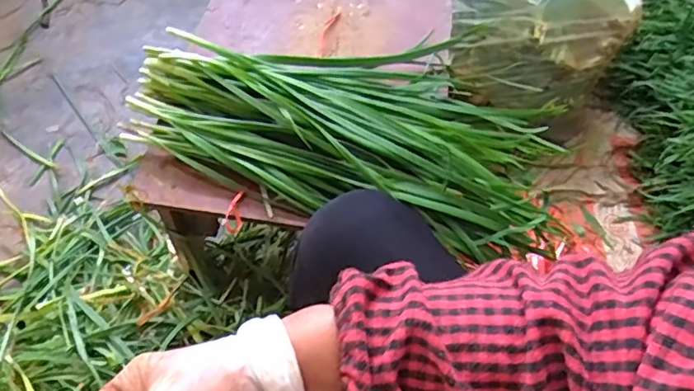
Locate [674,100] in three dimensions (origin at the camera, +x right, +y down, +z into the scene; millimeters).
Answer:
(601, -175, 1009)

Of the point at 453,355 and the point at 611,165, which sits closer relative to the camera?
the point at 453,355

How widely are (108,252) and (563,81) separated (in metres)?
0.799

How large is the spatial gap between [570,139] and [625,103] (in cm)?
16.8

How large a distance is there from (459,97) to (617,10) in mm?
472

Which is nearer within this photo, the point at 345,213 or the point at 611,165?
the point at 345,213

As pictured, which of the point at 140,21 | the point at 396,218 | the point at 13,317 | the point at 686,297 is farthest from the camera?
the point at 140,21

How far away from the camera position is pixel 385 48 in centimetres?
74.6

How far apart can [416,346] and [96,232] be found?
676mm

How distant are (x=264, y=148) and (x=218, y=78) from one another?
3.39 inches

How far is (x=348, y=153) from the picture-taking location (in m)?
0.553

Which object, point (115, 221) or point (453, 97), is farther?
point (115, 221)

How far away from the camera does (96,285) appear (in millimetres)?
725

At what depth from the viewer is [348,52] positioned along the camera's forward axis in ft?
2.317

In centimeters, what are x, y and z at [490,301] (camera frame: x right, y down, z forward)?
(8.3, 6.1, 31.6)

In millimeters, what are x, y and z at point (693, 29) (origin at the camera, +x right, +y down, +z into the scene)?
(711, -341, 1129)

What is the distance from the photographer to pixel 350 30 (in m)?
0.731

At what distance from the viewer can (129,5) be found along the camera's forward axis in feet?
3.682

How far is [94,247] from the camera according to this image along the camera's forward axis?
81.1cm

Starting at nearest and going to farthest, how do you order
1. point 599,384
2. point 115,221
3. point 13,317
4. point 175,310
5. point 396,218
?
point 599,384 → point 396,218 → point 175,310 → point 13,317 → point 115,221

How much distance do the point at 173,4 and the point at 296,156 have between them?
0.733 meters

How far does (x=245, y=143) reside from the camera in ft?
1.882

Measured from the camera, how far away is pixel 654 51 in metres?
1.140
